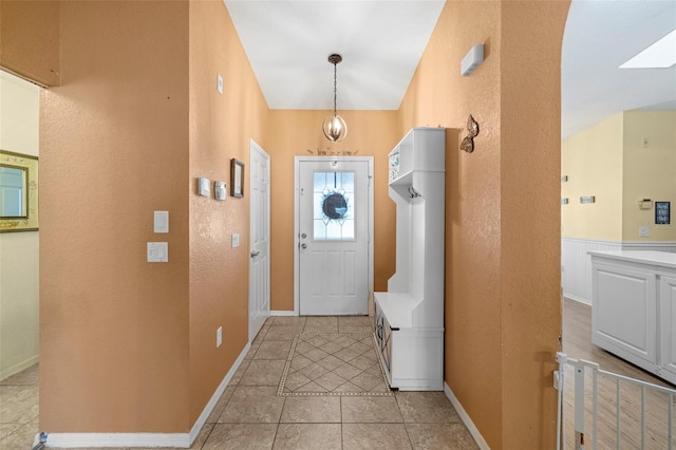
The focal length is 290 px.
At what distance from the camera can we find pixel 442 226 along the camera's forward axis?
2129mm

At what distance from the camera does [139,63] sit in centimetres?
161

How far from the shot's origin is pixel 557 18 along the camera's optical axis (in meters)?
1.41

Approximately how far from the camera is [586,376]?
7.59 feet

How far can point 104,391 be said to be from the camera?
5.31 feet

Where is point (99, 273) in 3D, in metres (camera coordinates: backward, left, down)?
(-1.62, 1.35, 0.27)

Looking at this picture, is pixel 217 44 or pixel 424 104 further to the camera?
pixel 424 104

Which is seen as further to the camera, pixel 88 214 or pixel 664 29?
pixel 664 29

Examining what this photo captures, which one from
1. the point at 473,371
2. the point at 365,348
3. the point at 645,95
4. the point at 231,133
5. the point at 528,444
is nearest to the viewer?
the point at 528,444

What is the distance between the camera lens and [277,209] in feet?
12.7

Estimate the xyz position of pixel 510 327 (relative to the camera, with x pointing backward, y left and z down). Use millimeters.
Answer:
(-1414, -856, 510)

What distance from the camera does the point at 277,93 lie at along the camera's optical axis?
346 cm

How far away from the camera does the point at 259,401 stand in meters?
2.00

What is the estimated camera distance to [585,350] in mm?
2867

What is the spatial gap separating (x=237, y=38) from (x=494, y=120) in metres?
2.23

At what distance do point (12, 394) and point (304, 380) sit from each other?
6.86 ft

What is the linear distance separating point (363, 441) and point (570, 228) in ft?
17.0

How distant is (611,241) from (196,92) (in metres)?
5.49

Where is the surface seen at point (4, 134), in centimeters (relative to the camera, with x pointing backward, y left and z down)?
(-225, 263, -71)

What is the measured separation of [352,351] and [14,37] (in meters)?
3.13

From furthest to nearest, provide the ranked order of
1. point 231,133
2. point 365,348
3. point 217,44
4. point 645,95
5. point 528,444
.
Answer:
point 645,95 → point 365,348 → point 231,133 → point 217,44 → point 528,444

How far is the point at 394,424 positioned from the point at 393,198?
6.13 feet
